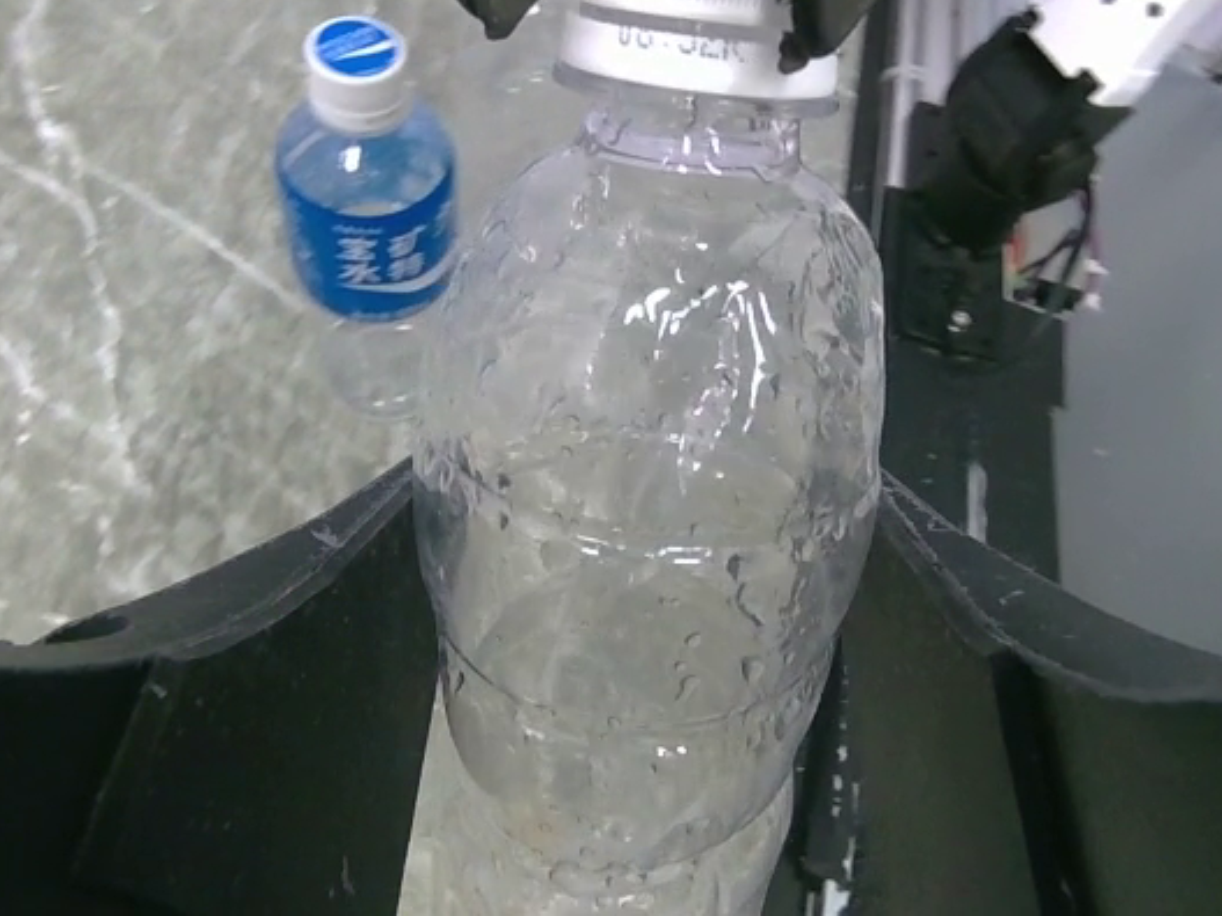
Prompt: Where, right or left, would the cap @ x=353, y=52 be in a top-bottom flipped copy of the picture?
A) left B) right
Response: A

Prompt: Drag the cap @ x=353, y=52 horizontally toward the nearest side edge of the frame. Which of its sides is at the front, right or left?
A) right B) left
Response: B

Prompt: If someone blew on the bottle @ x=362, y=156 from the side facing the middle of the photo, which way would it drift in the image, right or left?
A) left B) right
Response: A

